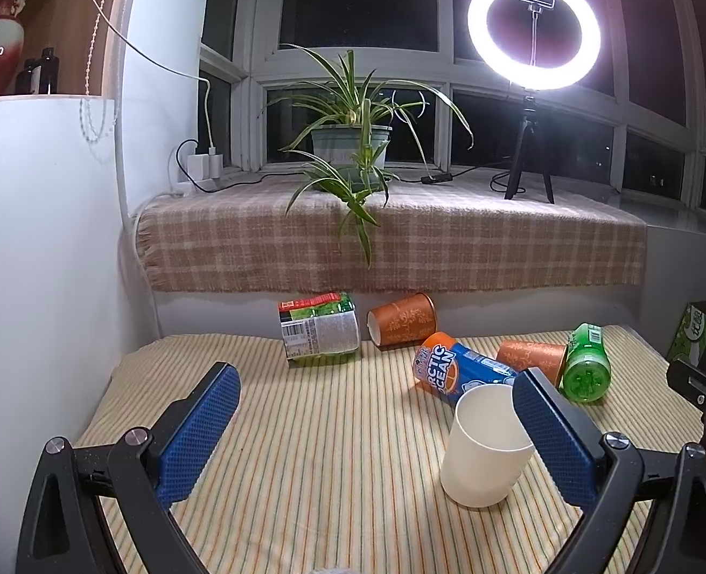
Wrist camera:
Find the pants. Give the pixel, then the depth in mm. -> I can't spot any pants.
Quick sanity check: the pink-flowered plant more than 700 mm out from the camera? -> I'd need a view that shows the pink-flowered plant, and this one doesn't.
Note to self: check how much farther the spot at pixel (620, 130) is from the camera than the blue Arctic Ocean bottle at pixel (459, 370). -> about 677 mm
